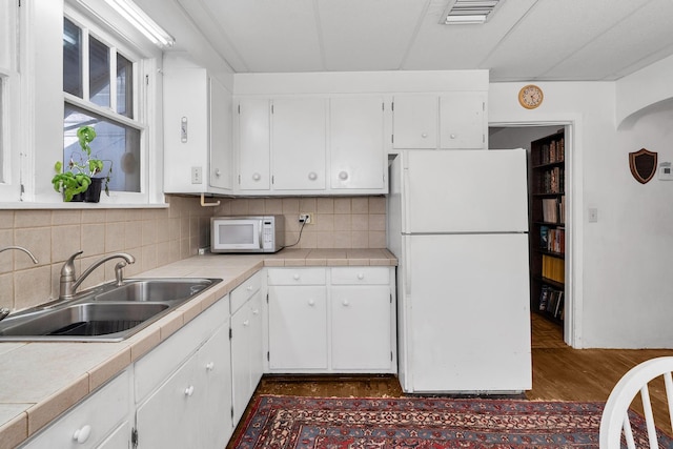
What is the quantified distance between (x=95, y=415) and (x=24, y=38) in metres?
1.37

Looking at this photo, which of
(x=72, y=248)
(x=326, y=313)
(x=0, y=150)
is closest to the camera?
(x=0, y=150)

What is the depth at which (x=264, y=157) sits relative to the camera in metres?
2.70

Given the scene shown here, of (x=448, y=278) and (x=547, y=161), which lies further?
(x=547, y=161)

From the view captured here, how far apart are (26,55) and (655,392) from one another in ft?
12.3

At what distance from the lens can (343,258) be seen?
7.96 feet

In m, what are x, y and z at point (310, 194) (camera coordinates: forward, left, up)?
(2.71, 0.20, 0.24)

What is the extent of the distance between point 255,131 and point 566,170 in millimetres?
2671

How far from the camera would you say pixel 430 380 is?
218 cm

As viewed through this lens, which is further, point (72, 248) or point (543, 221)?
point (543, 221)

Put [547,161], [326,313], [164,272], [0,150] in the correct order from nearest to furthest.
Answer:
[0,150] → [164,272] → [326,313] → [547,161]

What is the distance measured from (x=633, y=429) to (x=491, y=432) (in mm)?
815

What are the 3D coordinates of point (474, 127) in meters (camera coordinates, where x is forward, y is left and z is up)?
(2.63, -1.04, 0.73)

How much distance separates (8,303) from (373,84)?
2435 mm

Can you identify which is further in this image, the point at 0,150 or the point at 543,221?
the point at 543,221

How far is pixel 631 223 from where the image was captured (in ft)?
9.64

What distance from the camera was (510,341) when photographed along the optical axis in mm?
2172

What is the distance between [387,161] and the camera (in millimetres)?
2652

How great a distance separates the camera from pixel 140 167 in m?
2.11

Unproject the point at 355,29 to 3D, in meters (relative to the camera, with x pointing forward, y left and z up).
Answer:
(2.08, -0.12, 1.16)

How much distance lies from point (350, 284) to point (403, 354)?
0.57 metres

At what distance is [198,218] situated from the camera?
2.75 m

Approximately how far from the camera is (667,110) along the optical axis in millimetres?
2936
